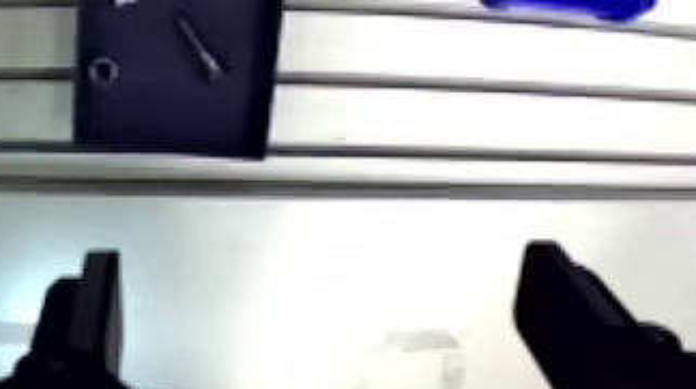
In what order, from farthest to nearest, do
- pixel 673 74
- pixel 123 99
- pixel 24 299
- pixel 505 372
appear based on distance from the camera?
1. pixel 505 372
2. pixel 673 74
3. pixel 24 299
4. pixel 123 99

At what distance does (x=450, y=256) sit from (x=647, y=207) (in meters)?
0.168

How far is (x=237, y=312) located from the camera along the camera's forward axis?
588mm

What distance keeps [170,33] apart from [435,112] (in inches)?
7.45

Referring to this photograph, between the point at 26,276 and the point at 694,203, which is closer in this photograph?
the point at 26,276

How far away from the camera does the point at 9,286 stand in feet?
1.796

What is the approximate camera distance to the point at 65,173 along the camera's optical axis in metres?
0.538

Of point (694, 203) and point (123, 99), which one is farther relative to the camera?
point (694, 203)

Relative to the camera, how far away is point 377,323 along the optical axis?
61.2 centimetres

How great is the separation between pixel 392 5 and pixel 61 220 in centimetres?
26.7

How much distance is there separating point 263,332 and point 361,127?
165 millimetres

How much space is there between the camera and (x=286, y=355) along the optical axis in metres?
0.609

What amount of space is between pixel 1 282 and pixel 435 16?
356mm

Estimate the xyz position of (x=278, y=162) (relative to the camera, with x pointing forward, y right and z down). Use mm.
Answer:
(565, -48, -22)

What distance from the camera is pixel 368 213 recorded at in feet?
1.895

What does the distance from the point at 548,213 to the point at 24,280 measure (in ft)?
1.261

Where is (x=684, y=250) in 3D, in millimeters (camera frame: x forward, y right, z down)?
(645, 282, 47)

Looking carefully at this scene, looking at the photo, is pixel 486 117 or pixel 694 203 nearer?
pixel 486 117

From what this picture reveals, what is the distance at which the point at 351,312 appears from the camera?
605mm

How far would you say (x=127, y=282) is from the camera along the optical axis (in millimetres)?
563

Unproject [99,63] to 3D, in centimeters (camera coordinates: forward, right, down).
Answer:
(49.8, -15.5, -8.3)

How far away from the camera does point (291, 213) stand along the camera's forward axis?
567 mm

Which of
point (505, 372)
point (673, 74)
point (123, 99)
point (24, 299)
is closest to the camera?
point (123, 99)
